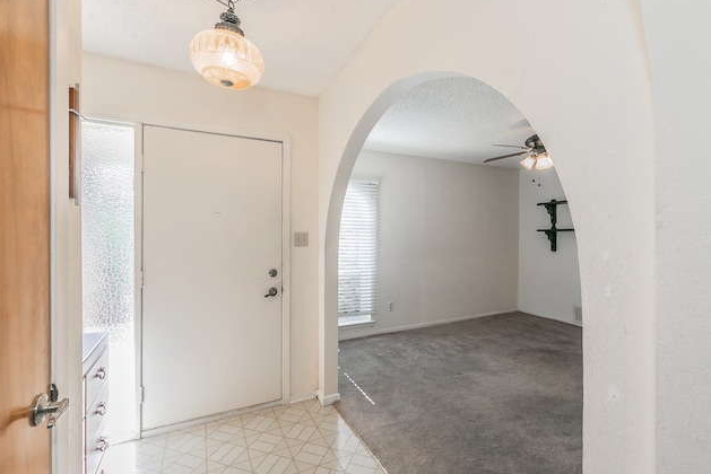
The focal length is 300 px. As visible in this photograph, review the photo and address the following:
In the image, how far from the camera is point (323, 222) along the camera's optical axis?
2.39m

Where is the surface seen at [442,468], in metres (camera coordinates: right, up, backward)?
(0.49, -1.32, -1.72)

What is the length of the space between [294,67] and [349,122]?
1.88 feet

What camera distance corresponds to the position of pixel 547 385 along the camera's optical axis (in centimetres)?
267

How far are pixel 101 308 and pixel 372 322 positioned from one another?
2864mm

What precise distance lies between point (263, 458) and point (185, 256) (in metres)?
1.37

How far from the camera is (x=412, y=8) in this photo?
55.6 inches

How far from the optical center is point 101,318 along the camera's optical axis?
196 cm

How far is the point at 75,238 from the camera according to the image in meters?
0.94

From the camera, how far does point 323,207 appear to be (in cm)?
240

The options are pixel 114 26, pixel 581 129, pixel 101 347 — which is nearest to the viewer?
pixel 581 129

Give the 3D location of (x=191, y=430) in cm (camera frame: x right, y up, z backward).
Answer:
(-112, -132, -207)

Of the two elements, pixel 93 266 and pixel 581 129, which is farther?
pixel 93 266

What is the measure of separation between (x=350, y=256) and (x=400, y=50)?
2.68 m

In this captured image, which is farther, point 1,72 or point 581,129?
point 581,129

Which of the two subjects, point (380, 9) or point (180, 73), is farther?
point (180, 73)

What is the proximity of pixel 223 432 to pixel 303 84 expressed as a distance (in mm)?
2553

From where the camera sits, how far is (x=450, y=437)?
6.53 feet

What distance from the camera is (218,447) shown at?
6.22 ft

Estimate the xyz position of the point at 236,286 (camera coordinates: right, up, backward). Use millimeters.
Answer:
(-878, -363, -2239)

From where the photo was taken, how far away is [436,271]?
4.50 meters

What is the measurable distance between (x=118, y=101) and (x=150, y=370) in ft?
5.83

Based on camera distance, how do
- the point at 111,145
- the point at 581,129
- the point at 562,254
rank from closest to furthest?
1. the point at 581,129
2. the point at 111,145
3. the point at 562,254
